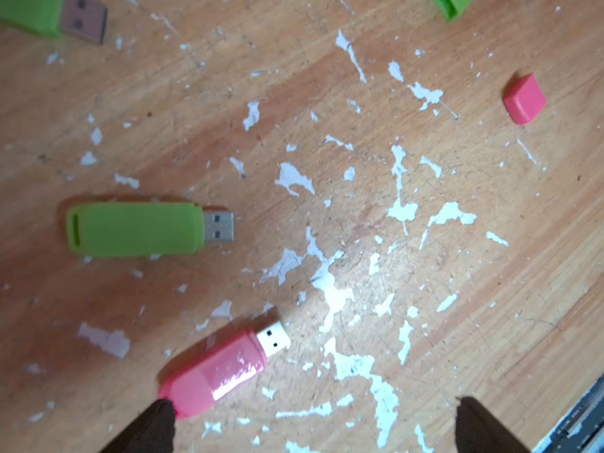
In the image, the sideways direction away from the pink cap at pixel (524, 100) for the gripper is left.
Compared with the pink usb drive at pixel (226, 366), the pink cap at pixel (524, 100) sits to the right in the photo.
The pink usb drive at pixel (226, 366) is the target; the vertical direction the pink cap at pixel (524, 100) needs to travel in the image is down.
